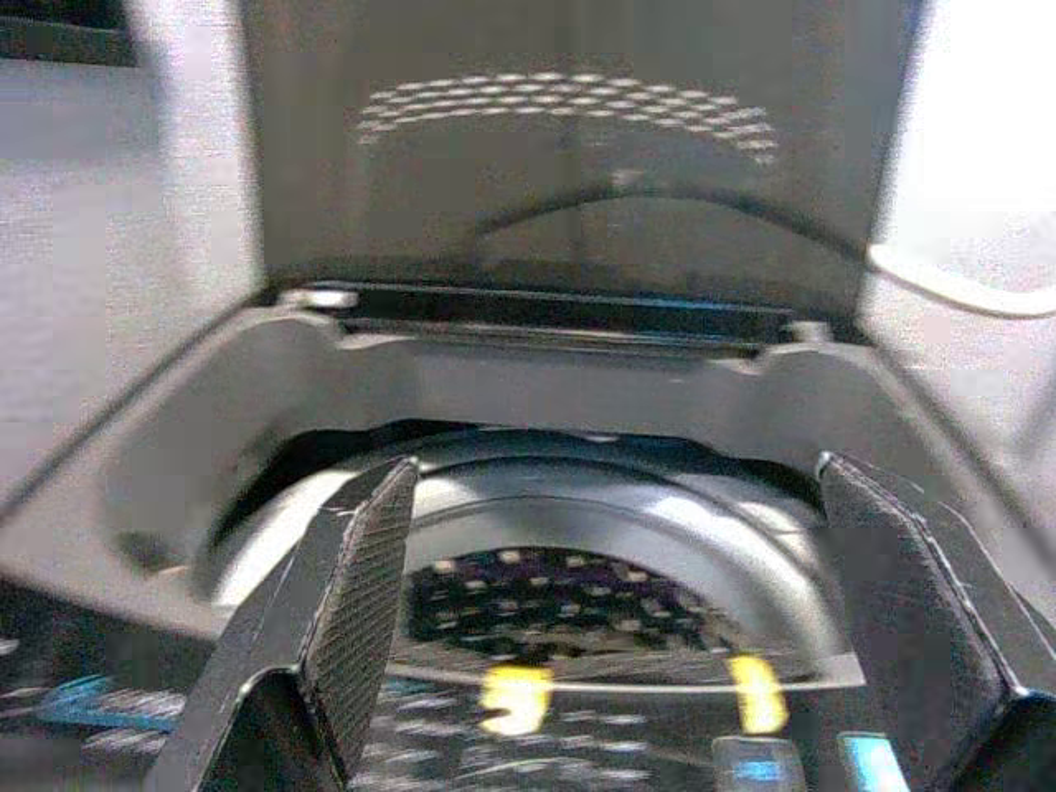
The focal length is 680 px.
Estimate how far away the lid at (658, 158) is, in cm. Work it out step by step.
Real span ≈ 41.0 cm
Opposite edges: (259, 158), (881, 158)
Span in pixels = 881 - 259 = 622 px
Distance from the camera = focal length · real span / span in pixels = 680 · 41.0 / 622 = 44.8 cm
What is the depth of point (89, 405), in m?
0.351
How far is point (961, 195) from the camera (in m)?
0.592
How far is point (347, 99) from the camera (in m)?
0.442
